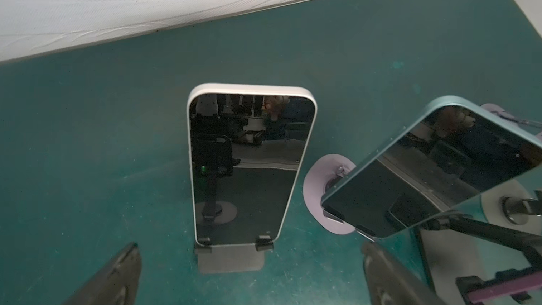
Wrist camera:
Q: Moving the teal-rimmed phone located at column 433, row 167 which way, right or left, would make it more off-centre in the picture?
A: right
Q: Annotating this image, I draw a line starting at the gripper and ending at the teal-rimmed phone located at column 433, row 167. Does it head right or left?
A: right
